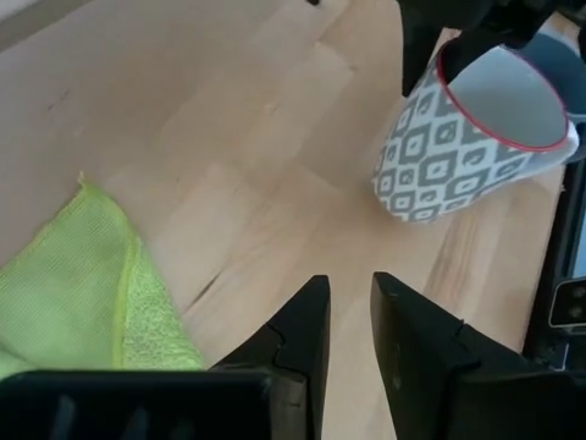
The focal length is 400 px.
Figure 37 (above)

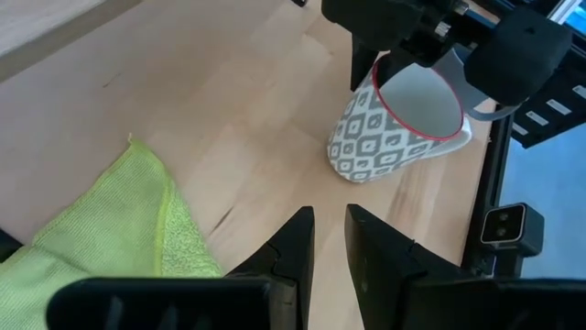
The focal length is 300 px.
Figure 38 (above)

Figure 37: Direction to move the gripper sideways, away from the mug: left.
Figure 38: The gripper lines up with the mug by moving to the right.
